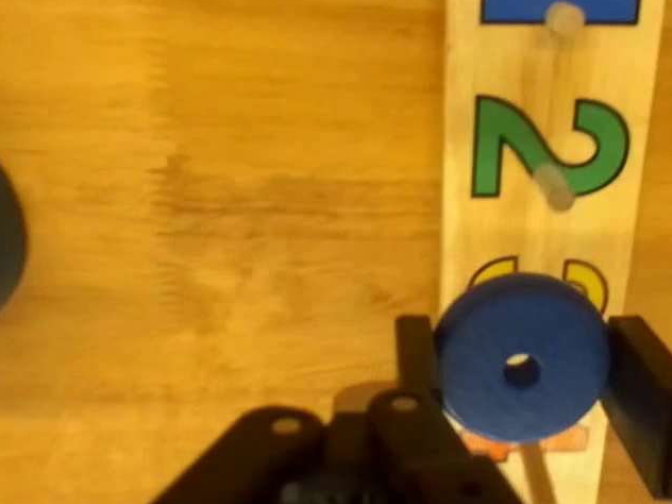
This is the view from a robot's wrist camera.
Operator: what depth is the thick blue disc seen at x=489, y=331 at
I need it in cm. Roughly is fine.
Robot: 16 cm
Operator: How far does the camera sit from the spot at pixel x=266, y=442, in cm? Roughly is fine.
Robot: 11 cm
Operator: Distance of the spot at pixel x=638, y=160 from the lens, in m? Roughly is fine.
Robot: 0.21 m
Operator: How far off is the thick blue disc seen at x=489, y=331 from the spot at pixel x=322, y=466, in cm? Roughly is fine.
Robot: 6 cm
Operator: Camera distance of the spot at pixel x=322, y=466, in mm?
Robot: 115 mm
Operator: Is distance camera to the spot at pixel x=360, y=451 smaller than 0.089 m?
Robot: No
